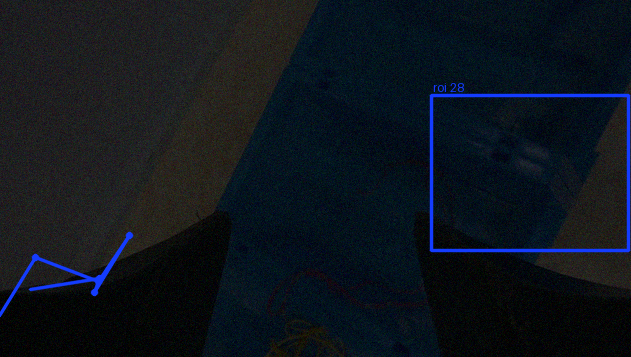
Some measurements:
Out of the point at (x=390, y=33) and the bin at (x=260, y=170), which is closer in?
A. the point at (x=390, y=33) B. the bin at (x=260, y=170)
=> B
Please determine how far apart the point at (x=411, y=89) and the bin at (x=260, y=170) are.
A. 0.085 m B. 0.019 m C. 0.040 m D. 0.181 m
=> D
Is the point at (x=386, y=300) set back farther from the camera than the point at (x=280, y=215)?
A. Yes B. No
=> B
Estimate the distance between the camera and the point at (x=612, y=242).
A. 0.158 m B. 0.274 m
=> B
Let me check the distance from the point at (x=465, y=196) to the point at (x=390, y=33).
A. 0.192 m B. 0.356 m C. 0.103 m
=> A
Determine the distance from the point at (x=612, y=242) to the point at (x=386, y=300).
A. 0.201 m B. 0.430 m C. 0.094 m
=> A
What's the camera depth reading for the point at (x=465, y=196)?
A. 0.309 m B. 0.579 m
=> A
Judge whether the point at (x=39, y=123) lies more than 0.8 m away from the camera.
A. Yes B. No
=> B
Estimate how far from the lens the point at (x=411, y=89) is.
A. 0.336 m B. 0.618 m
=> A
